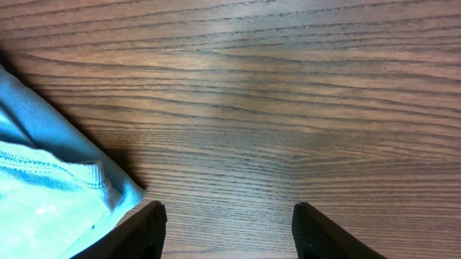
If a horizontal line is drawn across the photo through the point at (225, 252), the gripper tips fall above it.
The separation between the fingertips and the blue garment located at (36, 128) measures 14.9 centimetres.
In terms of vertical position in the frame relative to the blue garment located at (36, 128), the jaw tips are further down.
